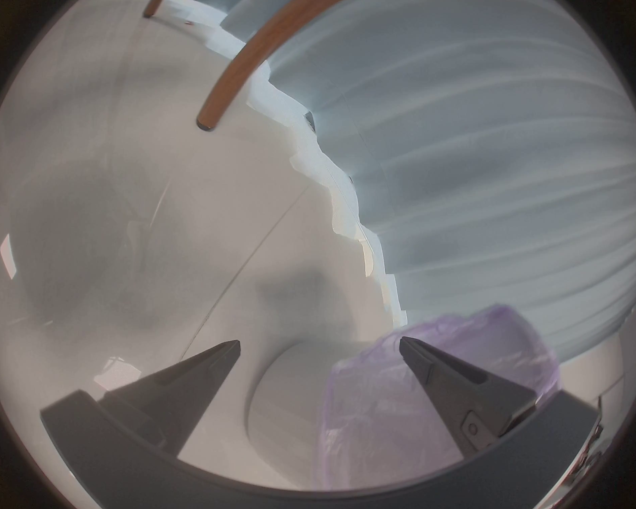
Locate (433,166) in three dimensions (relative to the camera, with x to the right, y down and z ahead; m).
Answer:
(0.257, -0.196, 0.324)

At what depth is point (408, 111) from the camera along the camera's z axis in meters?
0.237

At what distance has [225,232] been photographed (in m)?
0.176

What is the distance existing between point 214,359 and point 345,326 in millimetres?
310

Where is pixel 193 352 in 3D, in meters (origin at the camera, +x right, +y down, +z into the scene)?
(-0.111, 0.087, 0.122)

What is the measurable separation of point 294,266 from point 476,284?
0.632 metres

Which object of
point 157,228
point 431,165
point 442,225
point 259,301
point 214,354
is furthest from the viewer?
point 442,225

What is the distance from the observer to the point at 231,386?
138 millimetres

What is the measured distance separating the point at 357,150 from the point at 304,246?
0.240 metres

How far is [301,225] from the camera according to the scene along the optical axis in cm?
28.7

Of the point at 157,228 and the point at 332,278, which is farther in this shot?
the point at 332,278

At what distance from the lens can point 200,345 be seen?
0.129m

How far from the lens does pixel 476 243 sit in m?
0.385

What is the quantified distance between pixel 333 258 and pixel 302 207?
0.118 metres

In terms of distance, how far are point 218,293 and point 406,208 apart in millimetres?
409

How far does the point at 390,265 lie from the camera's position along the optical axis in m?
0.536

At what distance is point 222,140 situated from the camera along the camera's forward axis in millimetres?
187

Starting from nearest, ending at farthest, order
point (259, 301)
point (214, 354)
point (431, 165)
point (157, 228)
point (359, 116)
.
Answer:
point (214, 354) < point (157, 228) < point (259, 301) < point (359, 116) < point (431, 165)

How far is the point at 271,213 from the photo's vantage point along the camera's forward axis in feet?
0.783

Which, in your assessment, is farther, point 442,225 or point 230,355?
point 442,225

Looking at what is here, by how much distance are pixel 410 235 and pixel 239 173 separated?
1.536 ft

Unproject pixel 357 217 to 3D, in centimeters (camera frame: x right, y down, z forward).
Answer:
(11.1, -10.4, 48.7)

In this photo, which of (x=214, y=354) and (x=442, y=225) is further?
(x=442, y=225)
